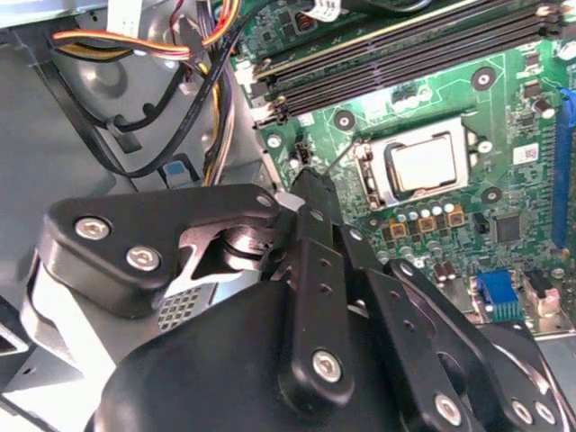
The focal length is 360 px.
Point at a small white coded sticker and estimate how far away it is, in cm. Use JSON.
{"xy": [526, 153], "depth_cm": 20.4}
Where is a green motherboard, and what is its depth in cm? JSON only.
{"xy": [436, 123], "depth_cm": 19.6}
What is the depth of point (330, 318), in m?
0.07
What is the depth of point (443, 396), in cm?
6.9
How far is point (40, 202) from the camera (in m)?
0.18
